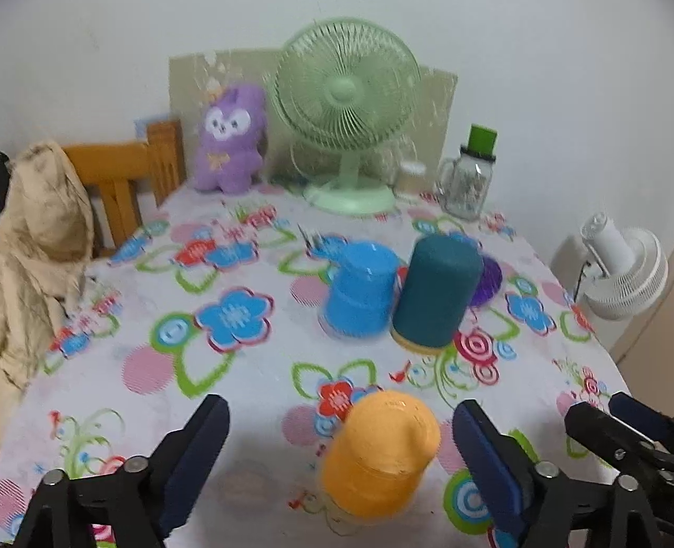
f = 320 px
farther object (the wooden chair at pixel (124, 175) | the surface at (267, 416)) ... wooden chair at pixel (124, 175)
lens-to-blue cup at pixel (361, 289) distance (inches) ... 11
the orange cup at pixel (380, 461) → the green lid at pixel (483, 138) length (inches) ... 23
proximity winner the green lid at pixel (483, 138) vs the teal cup at pixel (434, 293) ... teal cup
nearer to lens (the green fan at pixel (347, 112) / the surface at (494, 489)) ... surface at (494, 489)
camera-nearest of the surface at (149, 311) and the surface at (154, 197) ... surface at (149, 311)
true distance the flowered tablecloth at pixel (240, 380) to the surface at (149, 311) (inches) ... 6
estimated depth of the purple plush toy at pixel (229, 146) (inches) ... 22
